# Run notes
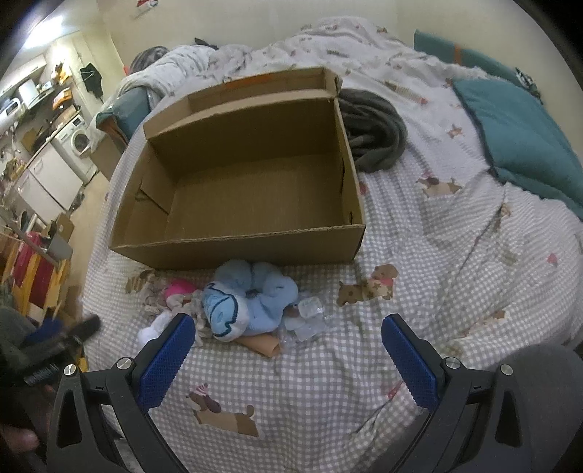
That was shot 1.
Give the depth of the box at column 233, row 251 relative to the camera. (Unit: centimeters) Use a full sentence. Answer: The distance between the lens and the box at column 233, row 251 is 21.7 centimetres.
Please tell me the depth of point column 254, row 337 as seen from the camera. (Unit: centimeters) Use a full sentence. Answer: Point column 254, row 337 is at a depth of 20.8 centimetres.
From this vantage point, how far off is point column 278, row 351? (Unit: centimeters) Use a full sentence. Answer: Point column 278, row 351 is at a depth of 19.9 centimetres.
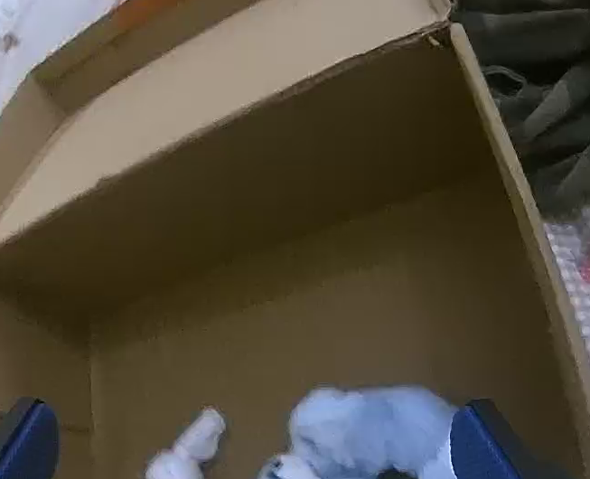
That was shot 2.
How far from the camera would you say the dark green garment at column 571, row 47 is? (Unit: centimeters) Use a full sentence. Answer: From the lens, the dark green garment at column 571, row 47 is about 24.0 centimetres away.
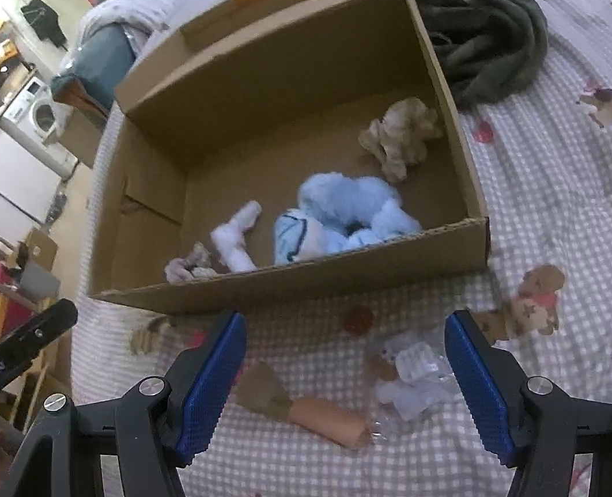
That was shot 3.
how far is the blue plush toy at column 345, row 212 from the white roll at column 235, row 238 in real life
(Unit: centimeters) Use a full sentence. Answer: A string stretched from the white roll at column 235, row 238 to the blue plush toy at column 345, row 212 would measure 10.0 centimetres.
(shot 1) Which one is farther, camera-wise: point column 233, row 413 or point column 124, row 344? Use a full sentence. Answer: Of point column 233, row 413 and point column 124, row 344, the camera is farther from point column 124, row 344.
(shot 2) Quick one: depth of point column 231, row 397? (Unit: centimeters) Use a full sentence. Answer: The distance between the lens and point column 231, row 397 is 28.7 centimetres.
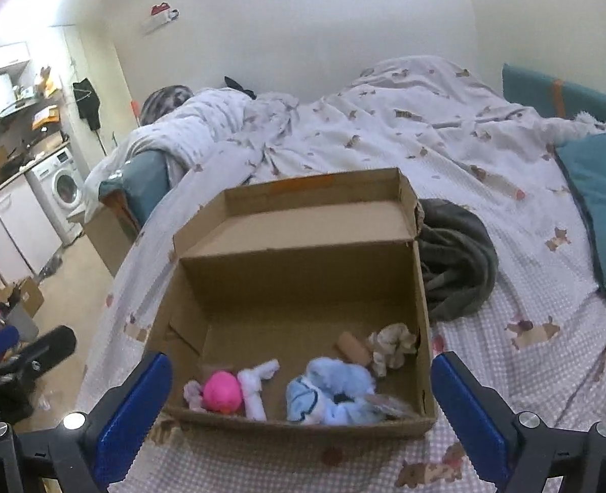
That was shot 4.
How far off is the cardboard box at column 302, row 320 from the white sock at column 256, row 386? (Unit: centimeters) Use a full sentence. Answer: The Euclidean distance from the white sock at column 256, row 386 to the cardboard box at column 302, row 320 measures 10.8 centimetres.
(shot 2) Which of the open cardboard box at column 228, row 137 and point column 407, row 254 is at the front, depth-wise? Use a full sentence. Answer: Between the open cardboard box at column 228, row 137 and point column 407, row 254, the one closer to the camera is the open cardboard box at column 228, row 137.
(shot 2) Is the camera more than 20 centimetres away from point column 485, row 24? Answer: Yes.
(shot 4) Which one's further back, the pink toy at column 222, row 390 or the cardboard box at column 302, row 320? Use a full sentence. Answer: Ranking the pink toy at column 222, row 390 and the cardboard box at column 302, row 320 by depth, the farther comes out as the cardboard box.
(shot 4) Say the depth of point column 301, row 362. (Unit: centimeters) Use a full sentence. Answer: The camera is separated from point column 301, row 362 by 35.2 centimetres.
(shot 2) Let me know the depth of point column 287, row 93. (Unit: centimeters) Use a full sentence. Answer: From where the picture was taken, point column 287, row 93 is about 20.3 centimetres away.
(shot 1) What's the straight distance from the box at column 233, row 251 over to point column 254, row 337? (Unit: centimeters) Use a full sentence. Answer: The distance separating the box at column 233, row 251 and point column 254, row 337 is roughly 8.8 centimetres.
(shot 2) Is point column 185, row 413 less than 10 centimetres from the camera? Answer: No.
